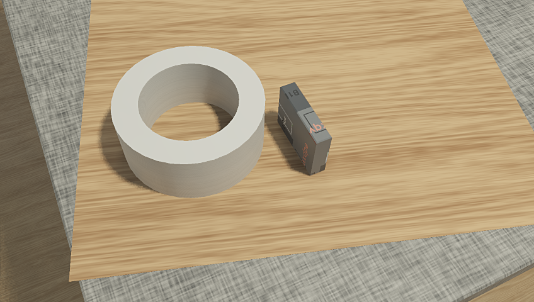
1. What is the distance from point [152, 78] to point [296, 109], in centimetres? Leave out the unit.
11.6
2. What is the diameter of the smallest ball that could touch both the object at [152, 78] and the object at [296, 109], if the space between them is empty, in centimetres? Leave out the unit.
1.4
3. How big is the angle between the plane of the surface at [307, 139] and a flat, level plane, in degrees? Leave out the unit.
90
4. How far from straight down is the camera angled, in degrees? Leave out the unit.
34
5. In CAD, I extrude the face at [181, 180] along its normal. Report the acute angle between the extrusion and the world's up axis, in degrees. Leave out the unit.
90
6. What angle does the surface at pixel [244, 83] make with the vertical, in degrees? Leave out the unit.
90
